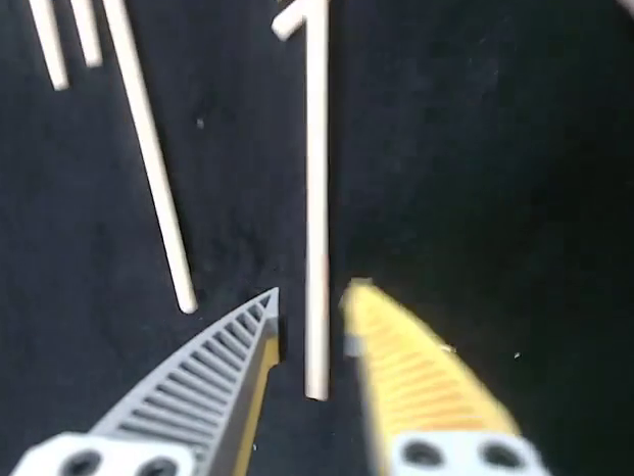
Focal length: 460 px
1. Compute the depth of the surface at (101, 284) in camera coordinates. Give it in m. Just the number.
0.165
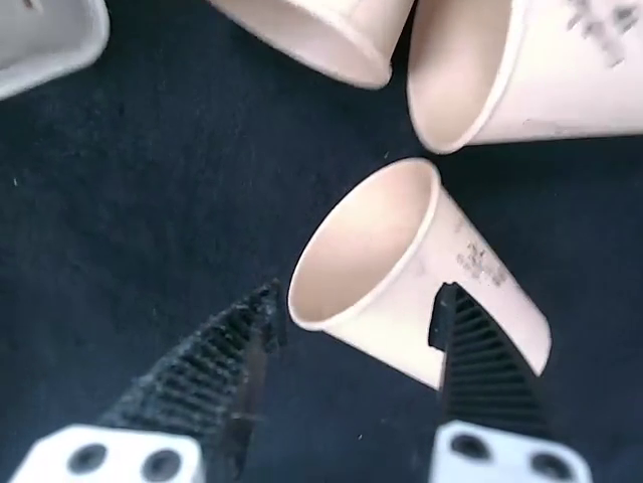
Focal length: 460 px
2. Compute the depth of the surface at (617, 336) in camera coordinates. Give it in m. Just the number.
0.232
